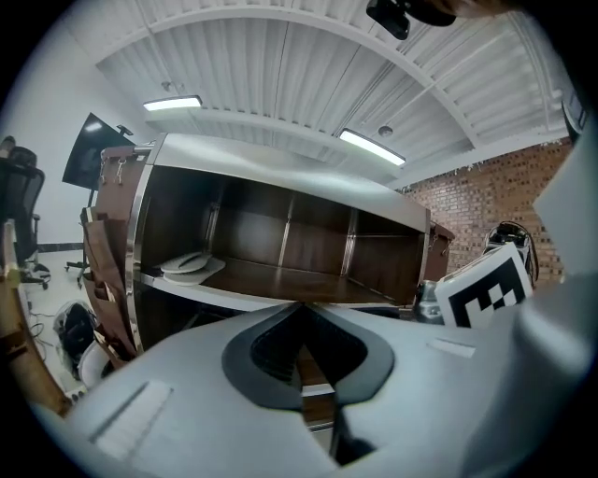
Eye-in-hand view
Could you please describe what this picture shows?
A fisheye view from a gripper with dark fingers shows a dark brown shelf unit with silver trim holding a few pale, flat items, in a room with a white ribbed ceiling, a brick wall and an office chair.

What distance is there between the spot at pixel (216, 235) and the point near (192, 266)?
About 0.36 m, straight-line.

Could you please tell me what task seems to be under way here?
The gripper seems to be facing an open shelf, perhaps to pick up or place something, but the exact task isn't clear.

What depth would a depth sensor at the camera report for the spot at pixel (245, 121)?
Looks like 1.93 m.

Camera-to-point near (192, 266) range?
The point near (192, 266) sits about 0.29 m away.

